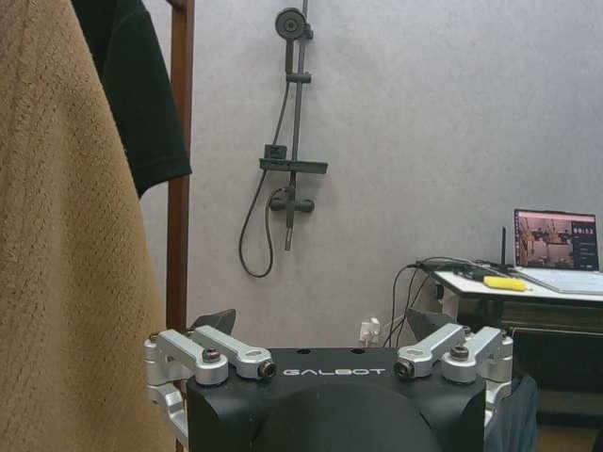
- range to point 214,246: 166.1 cm
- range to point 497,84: 157.0 cm
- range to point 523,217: 143.1 cm
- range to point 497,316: 119.5 cm
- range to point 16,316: 22.3 cm
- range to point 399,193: 162.5 cm
